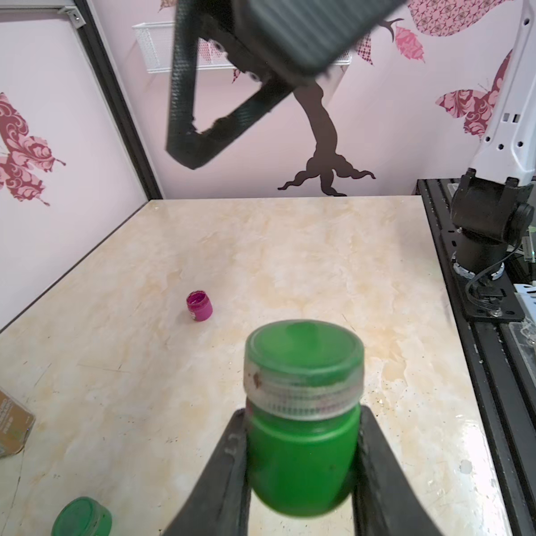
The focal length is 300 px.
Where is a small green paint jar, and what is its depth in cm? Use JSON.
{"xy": [303, 371], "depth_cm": 6.9}
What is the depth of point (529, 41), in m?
0.307
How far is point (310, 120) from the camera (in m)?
0.714
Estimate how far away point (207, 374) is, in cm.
38.7
